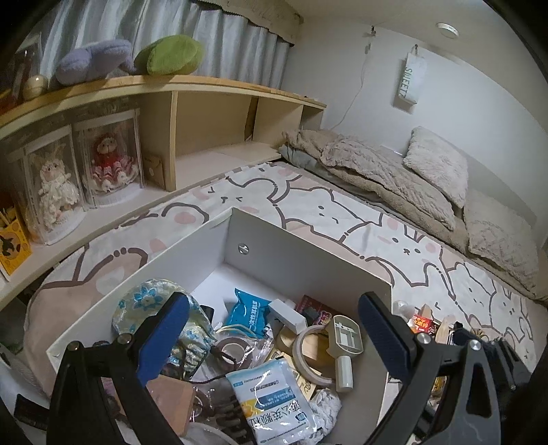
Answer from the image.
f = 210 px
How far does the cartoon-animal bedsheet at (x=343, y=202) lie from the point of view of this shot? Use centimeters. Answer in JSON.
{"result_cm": 70.8}

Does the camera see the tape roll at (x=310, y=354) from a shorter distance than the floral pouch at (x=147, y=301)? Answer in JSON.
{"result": false}

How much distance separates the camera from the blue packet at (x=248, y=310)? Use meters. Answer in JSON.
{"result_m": 0.287}

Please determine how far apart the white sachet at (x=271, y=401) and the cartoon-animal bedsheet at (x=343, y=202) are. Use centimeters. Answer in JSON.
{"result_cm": 66.6}

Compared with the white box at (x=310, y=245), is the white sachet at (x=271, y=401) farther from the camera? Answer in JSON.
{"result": false}

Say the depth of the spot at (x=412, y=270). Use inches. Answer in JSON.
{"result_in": 18.9}

